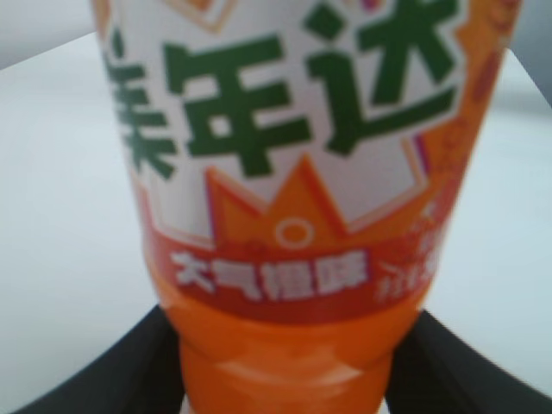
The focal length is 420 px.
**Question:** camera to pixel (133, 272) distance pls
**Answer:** Around 18.7 centimetres

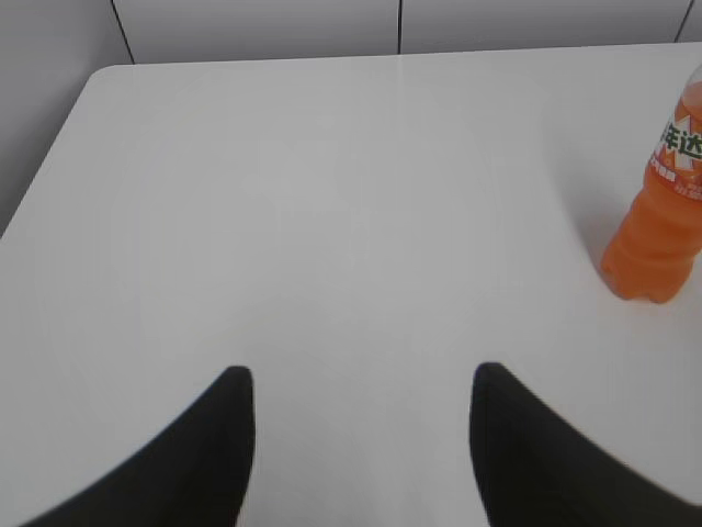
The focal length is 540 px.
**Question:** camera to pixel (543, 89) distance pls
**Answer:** Around 56.9 centimetres

